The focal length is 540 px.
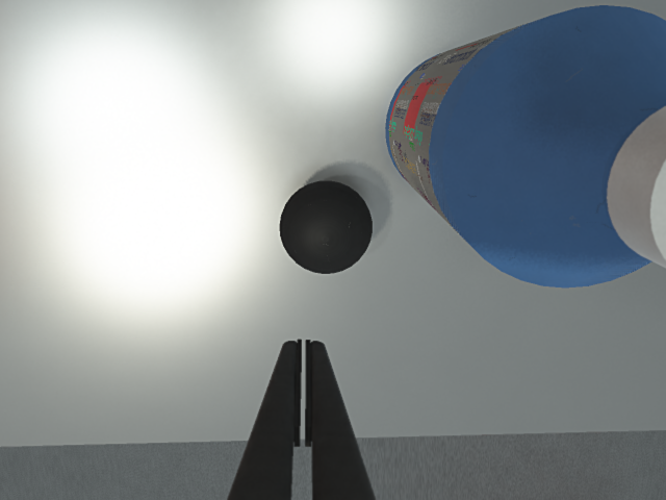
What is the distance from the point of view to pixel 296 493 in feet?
4.59

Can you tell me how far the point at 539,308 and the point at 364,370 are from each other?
0.10 m

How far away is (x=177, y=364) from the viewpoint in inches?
11.37

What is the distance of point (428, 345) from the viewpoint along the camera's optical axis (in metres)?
0.29

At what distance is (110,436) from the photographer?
0.987 ft

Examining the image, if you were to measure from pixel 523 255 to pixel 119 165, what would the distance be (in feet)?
0.66

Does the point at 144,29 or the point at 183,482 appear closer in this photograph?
the point at 144,29

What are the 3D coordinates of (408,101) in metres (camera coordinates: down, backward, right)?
(-0.056, -0.203, 0.028)

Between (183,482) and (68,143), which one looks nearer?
(68,143)

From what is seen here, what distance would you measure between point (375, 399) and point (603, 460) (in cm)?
134.7

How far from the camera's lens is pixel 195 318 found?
282 millimetres

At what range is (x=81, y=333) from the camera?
11.13 inches

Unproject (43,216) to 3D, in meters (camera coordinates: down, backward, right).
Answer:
(-0.017, -0.264, -0.147)

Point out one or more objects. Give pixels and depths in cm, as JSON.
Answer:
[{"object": "ball", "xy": [326, 227], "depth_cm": 22.6}, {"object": "bottle", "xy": [564, 149], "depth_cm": 10.9}]

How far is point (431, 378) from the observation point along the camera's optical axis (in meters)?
0.29

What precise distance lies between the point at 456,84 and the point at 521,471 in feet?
4.78

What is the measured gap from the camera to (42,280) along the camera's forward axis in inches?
10.79
